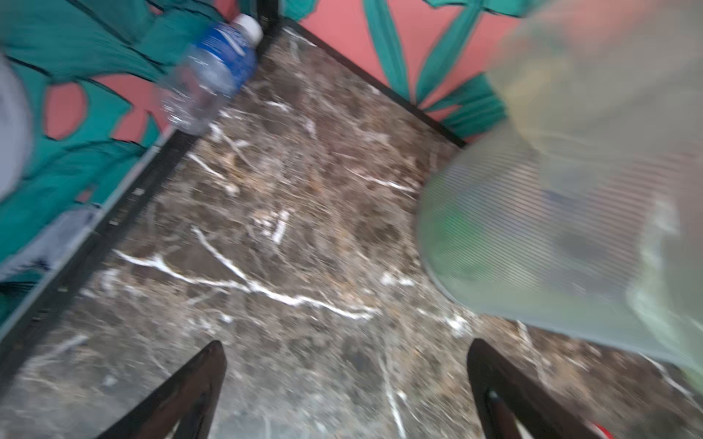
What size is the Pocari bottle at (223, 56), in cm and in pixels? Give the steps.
True span ≈ 17.2 cm
Endpoints: (170, 121), (255, 19)
Apparent span = √((255 − 170)² + (121 − 19)²) = 133 px
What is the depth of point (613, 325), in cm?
15.7
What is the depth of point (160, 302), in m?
0.25
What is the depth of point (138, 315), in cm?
24.5
